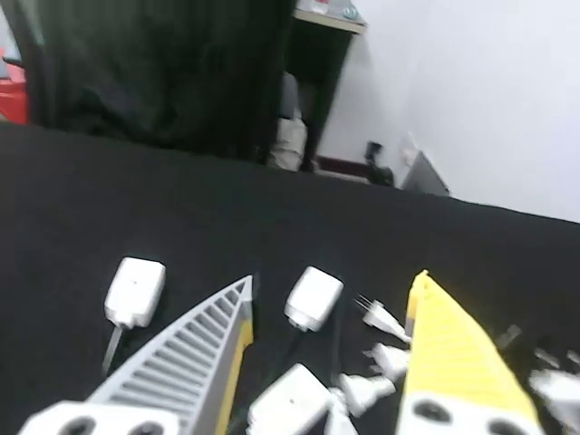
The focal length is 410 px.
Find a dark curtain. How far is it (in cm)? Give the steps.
Pixel: (164, 63)
Edges: (28, 81), (281, 81)
Size in the image = 281 − 28 = 253 px
Actual size ≈ 36.5 cm
Distance = focal length × actual size / size in the image = 410 × 36.5 / 253 = 59.2 cm
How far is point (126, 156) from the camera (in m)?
0.449
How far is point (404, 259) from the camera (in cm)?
42.1
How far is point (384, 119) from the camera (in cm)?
150.0
